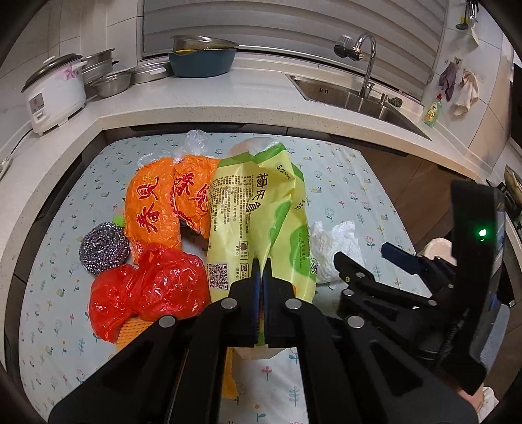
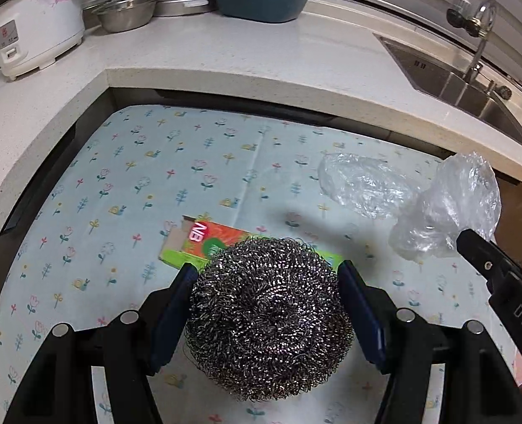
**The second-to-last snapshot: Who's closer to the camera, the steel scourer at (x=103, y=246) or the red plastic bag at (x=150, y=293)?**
The red plastic bag.

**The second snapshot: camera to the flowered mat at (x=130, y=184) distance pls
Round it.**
It's 30 centimeters away.

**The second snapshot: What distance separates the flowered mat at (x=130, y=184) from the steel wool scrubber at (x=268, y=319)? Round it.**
Estimated: 27 centimeters.

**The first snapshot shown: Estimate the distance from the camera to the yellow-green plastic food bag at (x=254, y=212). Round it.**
Depth: 14 centimeters.

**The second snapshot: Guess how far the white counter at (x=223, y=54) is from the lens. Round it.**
Around 37 centimeters.

